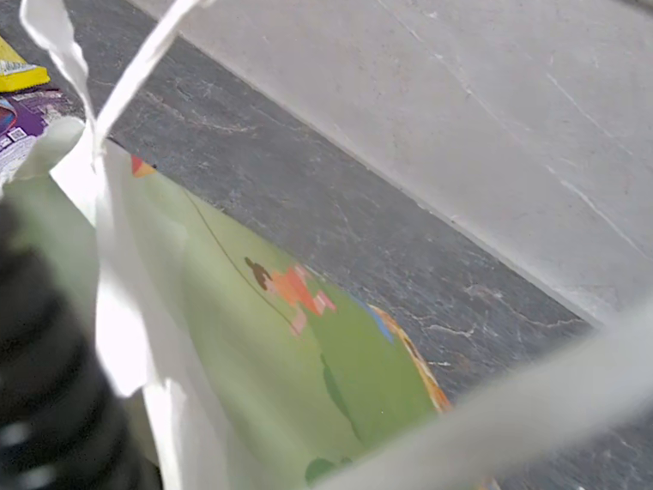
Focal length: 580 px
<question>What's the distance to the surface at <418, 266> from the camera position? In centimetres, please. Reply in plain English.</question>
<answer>The surface at <418, 266> lies at roughly 54.4 centimetres from the camera.</answer>
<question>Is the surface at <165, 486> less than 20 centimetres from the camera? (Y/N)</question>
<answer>Y</answer>
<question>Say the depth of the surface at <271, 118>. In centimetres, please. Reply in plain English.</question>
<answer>Measured from the camera, the surface at <271, 118> is 63.2 centimetres away.</answer>
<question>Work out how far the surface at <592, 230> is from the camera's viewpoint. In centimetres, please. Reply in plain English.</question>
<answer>In this image, the depth of the surface at <592, 230> is roughly 57.4 centimetres.</answer>
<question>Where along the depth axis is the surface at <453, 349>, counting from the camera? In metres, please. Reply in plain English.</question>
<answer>The distance from the camera to the surface at <453, 349> is 0.490 metres.</answer>
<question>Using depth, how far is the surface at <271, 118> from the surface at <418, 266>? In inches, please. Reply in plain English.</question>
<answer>A straight line from the surface at <271, 118> to the surface at <418, 266> would be 8.7 inches long.</answer>
